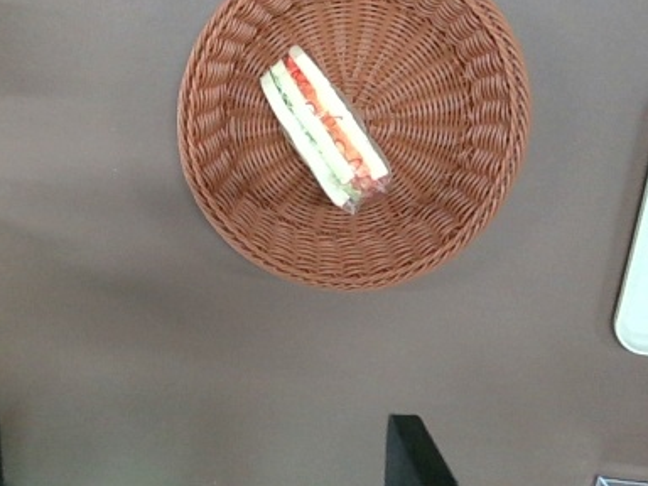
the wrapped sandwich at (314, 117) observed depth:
51.7 cm
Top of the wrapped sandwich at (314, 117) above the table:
12.6 cm
